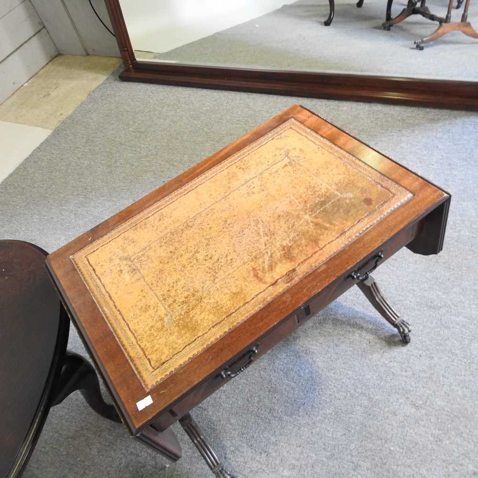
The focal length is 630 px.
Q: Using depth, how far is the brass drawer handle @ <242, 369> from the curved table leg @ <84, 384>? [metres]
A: Estimated: 0.366 m.
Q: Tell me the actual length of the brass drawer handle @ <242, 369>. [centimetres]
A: My estimate is 9.2 cm.
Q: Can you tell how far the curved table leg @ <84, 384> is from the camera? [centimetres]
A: The camera is 139.8 cm from the curved table leg @ <84, 384>.
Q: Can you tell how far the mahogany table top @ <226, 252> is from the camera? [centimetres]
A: It's 135.2 cm away.
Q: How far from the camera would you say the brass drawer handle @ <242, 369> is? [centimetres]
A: The depth is 129.4 cm.
